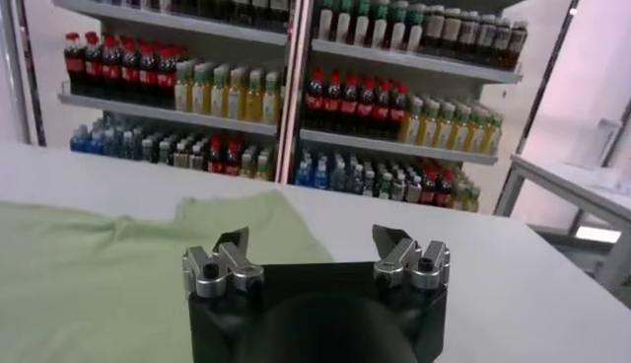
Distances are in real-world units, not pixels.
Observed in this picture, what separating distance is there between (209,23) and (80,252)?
1158 mm

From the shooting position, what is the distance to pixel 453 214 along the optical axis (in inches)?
23.48

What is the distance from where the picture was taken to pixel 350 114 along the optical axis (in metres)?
1.403

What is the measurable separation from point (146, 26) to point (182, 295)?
1.661 m

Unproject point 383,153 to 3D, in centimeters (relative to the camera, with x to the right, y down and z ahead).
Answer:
(32.8, -16.4, 168.6)

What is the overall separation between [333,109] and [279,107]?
0.234 meters

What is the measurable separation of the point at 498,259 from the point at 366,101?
1.030 m

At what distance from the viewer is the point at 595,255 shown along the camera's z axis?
86.34 inches

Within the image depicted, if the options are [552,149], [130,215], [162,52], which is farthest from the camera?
[552,149]

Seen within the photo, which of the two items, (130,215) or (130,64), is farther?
(130,64)

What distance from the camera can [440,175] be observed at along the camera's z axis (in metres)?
1.506

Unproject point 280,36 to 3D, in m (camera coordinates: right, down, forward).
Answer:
(-0.155, -0.590, 1.297)

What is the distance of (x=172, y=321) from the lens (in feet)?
0.905

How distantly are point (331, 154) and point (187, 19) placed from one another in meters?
0.835

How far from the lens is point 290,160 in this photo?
138.2cm

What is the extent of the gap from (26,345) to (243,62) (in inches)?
61.56

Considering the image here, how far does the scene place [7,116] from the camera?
2.002 m

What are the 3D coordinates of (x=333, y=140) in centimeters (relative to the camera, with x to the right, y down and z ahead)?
(6.1, -19.0, 139.4)

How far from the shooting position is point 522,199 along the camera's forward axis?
2198 millimetres

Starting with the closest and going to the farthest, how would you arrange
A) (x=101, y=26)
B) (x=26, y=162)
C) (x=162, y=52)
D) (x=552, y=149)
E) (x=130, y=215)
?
(x=130, y=215)
(x=26, y=162)
(x=162, y=52)
(x=101, y=26)
(x=552, y=149)

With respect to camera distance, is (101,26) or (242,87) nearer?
(242,87)

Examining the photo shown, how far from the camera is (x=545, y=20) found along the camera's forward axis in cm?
131.2

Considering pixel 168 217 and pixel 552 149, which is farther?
pixel 552 149
